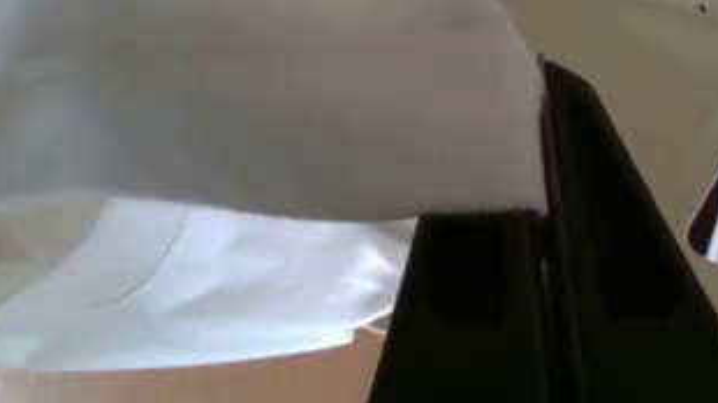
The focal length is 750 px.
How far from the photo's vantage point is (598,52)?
46.1cm

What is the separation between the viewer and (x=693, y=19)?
432 millimetres

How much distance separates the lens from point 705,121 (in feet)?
1.328

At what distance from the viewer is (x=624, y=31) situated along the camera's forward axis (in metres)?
0.457

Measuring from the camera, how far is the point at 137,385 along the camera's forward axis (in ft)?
2.005

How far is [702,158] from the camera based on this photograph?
0.397 m
